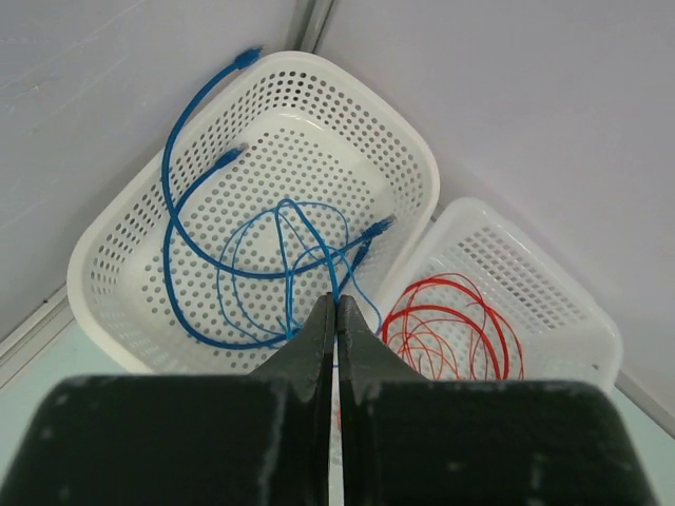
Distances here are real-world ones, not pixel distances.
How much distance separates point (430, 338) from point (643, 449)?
368 mm

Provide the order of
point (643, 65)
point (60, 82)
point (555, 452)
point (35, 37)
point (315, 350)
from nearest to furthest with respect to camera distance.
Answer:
point (555, 452) → point (315, 350) → point (35, 37) → point (60, 82) → point (643, 65)

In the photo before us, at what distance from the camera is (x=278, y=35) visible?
0.431 m

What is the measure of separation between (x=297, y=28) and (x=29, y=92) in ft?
0.979

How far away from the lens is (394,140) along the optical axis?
18.40 inches

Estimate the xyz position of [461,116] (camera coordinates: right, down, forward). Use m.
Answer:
(0.124, -0.144, 0.422)

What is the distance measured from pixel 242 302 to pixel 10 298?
198 millimetres

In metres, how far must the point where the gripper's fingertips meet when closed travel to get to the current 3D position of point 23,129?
0.214

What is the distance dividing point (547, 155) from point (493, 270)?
0.493 ft

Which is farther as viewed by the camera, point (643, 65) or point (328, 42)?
point (328, 42)

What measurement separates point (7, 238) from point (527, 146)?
0.446 meters

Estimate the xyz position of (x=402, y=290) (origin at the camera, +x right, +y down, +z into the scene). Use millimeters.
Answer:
(58, 32, 389)

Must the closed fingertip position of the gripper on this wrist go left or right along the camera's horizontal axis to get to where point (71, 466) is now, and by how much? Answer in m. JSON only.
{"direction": "left", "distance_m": 0.018}

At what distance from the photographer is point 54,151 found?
266mm

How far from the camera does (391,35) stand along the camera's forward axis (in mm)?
399

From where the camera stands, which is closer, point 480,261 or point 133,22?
point 133,22

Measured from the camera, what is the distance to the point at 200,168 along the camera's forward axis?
1.418 ft

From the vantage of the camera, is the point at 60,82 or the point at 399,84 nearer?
the point at 60,82

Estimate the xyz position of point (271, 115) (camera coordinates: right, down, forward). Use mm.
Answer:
(-82, -166, 486)

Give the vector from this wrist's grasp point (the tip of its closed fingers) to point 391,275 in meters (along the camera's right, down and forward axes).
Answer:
(0.051, 0.001, 0.251)

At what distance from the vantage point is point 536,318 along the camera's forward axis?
51.0cm

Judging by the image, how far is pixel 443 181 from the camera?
20.25 inches

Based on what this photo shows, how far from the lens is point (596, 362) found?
1.497ft

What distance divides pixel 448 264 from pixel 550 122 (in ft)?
0.667

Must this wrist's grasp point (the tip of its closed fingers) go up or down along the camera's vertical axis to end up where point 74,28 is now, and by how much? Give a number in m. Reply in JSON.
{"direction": "up", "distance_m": 0.134}

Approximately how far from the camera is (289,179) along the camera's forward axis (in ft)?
1.583

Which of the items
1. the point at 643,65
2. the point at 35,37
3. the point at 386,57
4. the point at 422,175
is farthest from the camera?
the point at 422,175
